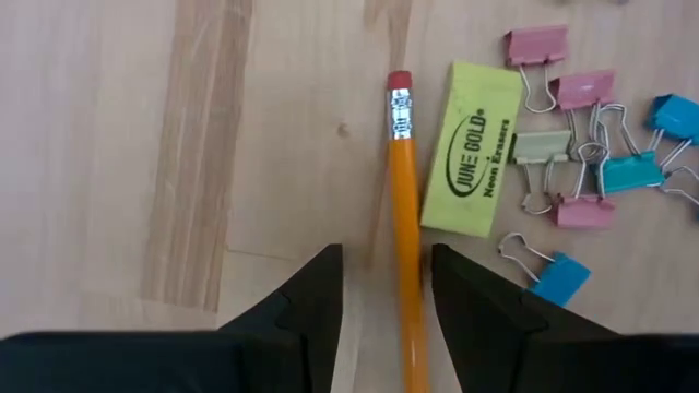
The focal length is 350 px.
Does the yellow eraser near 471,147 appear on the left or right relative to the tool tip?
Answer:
Right
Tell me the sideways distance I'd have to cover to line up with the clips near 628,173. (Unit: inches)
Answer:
Right: 2.4 inches
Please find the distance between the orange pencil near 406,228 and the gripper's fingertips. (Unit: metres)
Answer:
About 0.020 metres
